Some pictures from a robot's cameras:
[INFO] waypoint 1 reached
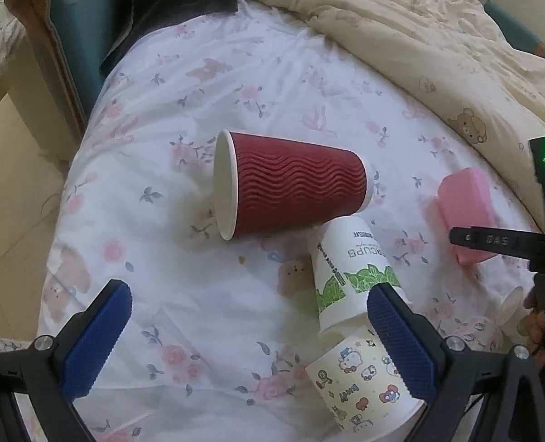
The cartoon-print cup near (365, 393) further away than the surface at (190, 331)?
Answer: no
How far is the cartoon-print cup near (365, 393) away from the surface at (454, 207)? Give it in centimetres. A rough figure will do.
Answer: roughly 22 cm
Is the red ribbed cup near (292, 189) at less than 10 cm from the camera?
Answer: no
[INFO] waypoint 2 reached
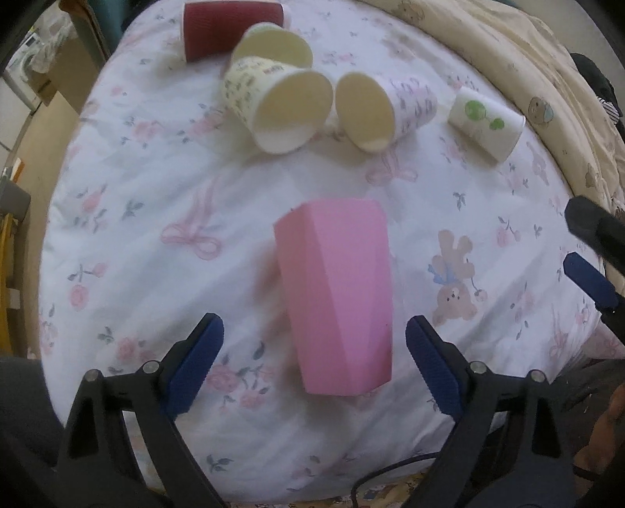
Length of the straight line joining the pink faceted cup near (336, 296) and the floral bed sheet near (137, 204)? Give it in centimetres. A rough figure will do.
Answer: roughly 17 cm
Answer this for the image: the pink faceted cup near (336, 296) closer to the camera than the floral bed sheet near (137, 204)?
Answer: yes
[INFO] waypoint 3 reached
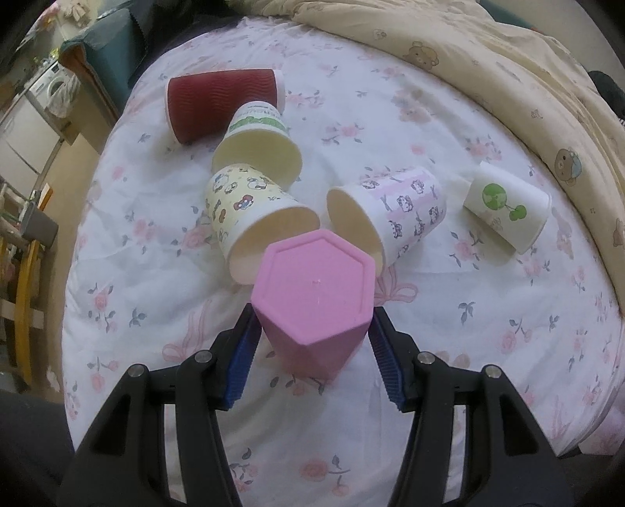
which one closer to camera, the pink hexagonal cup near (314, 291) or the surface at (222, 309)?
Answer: the pink hexagonal cup near (314, 291)
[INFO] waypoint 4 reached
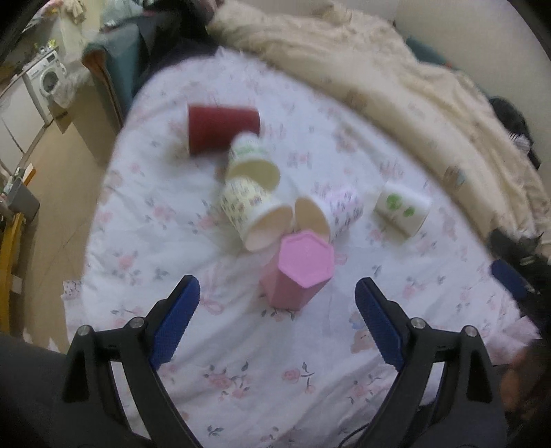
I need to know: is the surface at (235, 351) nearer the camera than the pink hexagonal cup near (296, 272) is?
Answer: no
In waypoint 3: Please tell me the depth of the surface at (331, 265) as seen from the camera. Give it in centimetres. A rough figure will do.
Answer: roughly 10 cm
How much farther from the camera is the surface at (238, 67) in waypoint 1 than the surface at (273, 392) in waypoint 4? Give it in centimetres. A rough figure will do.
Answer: 17 cm
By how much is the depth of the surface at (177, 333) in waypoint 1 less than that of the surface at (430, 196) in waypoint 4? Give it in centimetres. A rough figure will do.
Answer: 15 cm
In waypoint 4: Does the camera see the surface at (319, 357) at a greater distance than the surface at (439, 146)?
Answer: no
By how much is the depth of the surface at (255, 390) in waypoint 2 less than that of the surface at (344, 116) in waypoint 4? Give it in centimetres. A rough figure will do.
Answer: 29 cm
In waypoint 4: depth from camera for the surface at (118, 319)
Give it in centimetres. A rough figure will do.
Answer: roughly 18 cm
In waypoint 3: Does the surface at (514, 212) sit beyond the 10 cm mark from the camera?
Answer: yes
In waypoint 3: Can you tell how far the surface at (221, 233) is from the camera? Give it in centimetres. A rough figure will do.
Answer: roughly 14 cm
